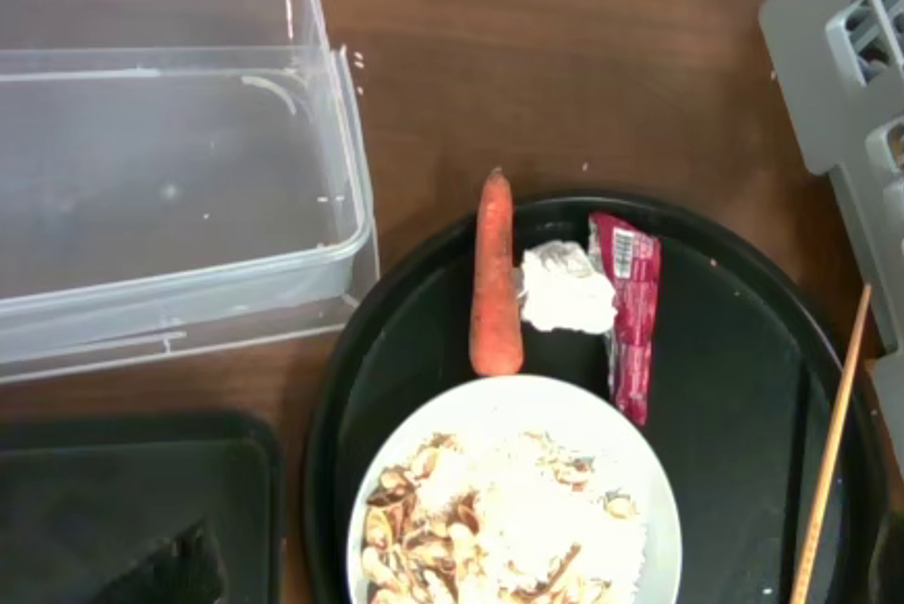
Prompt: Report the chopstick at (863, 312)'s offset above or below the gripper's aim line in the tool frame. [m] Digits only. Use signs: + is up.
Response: -0.138

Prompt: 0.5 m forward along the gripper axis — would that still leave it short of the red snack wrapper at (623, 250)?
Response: No.

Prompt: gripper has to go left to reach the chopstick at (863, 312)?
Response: No.

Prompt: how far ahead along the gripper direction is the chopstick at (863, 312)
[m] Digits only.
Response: 0.364

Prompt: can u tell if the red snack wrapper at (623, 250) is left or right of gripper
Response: right

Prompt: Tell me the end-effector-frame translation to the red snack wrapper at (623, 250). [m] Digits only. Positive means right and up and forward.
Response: [0.046, -0.086, 0.350]

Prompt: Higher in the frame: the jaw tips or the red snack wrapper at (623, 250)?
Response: The red snack wrapper at (623, 250).

